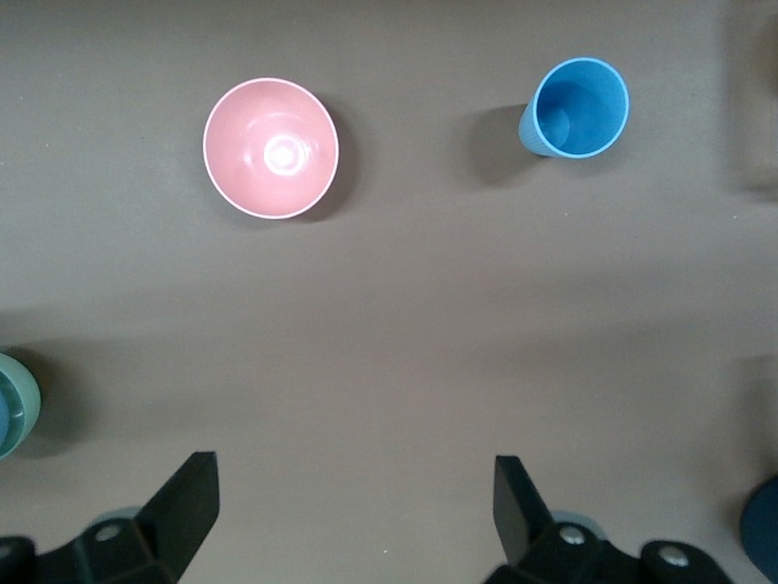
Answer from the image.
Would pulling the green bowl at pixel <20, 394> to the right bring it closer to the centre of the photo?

yes

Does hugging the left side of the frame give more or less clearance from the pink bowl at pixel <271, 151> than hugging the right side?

less

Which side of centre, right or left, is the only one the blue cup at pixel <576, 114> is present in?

right

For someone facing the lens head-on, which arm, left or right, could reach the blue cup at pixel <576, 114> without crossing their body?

left

